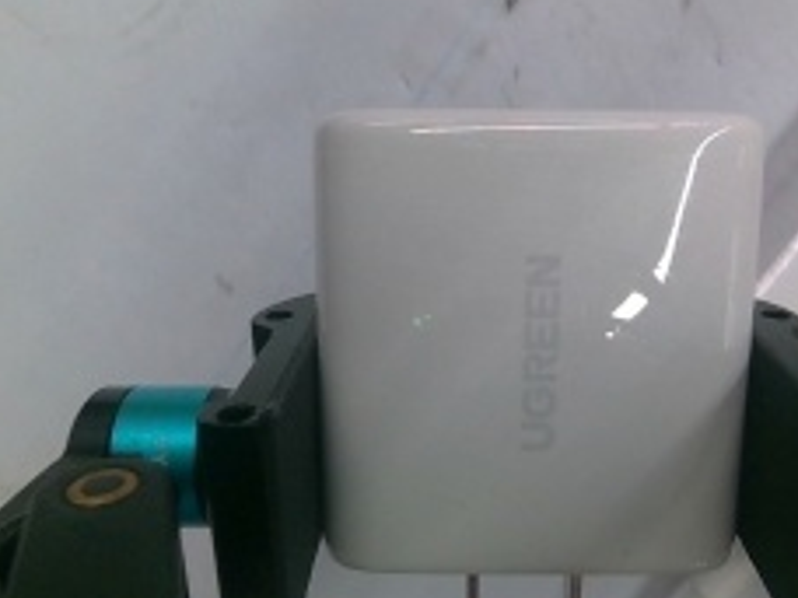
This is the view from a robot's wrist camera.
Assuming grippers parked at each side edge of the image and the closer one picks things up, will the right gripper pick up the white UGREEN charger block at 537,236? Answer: yes
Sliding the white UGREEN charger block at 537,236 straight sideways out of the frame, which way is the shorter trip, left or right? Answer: right
